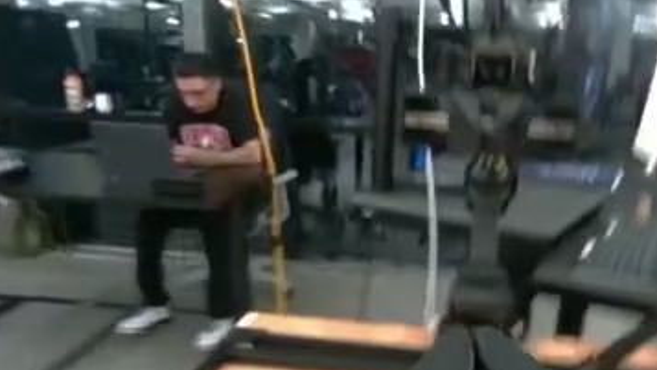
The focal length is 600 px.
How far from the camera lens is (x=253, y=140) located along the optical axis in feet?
9.317

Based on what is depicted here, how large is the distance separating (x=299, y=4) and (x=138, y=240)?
1.681 m

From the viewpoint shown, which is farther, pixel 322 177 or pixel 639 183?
pixel 322 177

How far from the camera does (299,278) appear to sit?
3474mm

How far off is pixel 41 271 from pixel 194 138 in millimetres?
1597

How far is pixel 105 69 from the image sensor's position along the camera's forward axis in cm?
393.2

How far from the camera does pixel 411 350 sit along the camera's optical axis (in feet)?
2.909

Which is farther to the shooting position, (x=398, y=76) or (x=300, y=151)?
(x=300, y=151)

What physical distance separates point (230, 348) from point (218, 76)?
7.158 feet

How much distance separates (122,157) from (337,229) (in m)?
1.662

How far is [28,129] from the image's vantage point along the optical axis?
4009mm

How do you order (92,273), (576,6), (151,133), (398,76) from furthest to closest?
(92,273) > (151,133) > (398,76) > (576,6)

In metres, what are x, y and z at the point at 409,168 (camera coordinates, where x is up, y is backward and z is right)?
(0.037, -1.399, 0.192)

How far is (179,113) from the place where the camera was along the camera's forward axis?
2986 millimetres

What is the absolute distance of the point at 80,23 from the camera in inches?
153.73

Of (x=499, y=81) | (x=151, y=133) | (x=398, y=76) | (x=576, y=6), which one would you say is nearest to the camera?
(x=499, y=81)

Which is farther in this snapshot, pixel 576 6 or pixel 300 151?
pixel 300 151

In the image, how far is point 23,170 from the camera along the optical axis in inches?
100.29

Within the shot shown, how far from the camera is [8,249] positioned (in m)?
4.007

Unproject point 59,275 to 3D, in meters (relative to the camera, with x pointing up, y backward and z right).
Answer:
(-0.545, -3.715, -1.572)

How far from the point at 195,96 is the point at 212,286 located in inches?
35.77

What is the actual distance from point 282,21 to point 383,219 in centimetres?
263.1

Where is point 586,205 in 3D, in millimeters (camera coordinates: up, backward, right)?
(-43, -1283, 580)
